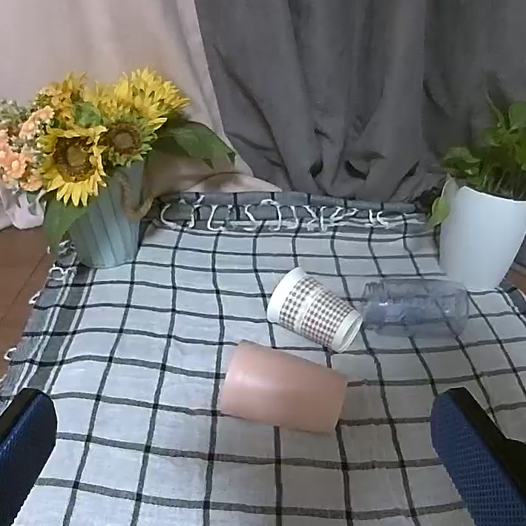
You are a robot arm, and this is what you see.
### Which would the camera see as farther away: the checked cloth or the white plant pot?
white plant pot

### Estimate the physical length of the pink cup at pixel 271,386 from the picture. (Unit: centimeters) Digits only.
10.7

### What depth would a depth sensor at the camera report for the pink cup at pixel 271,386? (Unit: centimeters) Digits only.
39.0

